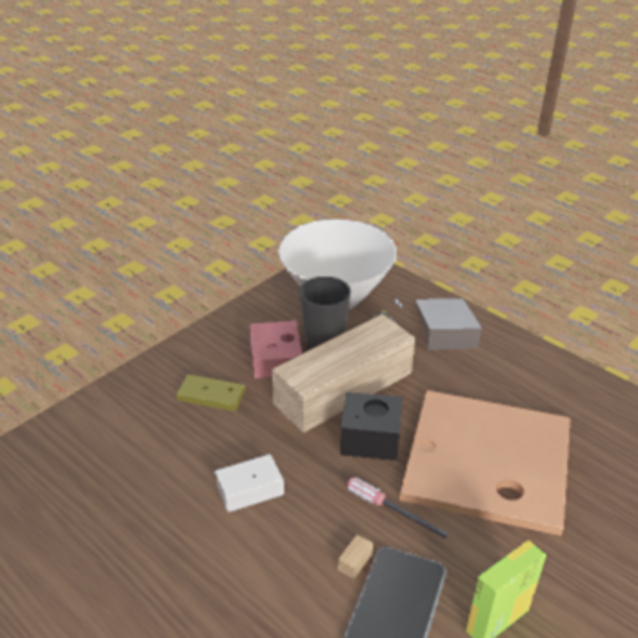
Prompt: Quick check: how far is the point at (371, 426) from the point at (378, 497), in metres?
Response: Roughly 0.082 m

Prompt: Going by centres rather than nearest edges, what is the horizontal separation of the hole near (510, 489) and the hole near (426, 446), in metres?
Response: Roughly 0.107 m

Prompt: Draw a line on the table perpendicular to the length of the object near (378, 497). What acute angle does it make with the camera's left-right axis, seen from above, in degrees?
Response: Roughly 54°

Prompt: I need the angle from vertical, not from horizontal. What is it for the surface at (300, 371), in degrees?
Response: Roughly 90°

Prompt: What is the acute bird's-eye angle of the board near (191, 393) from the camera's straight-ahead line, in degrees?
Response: Roughly 76°

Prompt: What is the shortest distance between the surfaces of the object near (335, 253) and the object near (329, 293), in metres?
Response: Roughly 0.009 m

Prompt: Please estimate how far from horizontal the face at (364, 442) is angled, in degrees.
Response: Roughly 90°

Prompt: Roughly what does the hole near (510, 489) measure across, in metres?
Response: Roughly 0.031 m

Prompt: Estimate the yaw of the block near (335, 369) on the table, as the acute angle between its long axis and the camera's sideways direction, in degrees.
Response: Roughly 38°

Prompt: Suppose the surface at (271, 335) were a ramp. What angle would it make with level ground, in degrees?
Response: Roughly 2°

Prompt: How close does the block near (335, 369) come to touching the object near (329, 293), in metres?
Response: Roughly 0.015 m

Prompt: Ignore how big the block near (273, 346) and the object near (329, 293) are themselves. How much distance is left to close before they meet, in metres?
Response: Roughly 0.008 m

